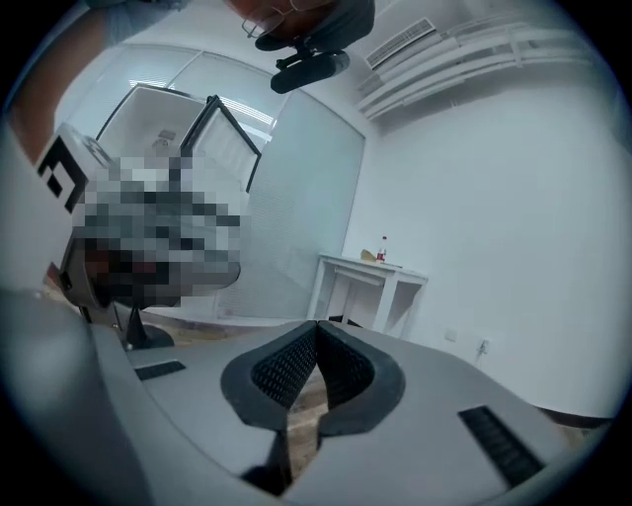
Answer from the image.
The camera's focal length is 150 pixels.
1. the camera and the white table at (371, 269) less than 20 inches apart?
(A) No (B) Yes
A
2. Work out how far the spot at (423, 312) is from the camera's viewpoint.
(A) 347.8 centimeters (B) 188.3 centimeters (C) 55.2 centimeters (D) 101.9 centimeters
D
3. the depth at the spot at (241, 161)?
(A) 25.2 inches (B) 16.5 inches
A
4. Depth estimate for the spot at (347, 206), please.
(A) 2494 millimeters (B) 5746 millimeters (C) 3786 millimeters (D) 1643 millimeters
D
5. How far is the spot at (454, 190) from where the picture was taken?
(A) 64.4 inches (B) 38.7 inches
B
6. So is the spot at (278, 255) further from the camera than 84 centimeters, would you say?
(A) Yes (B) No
A
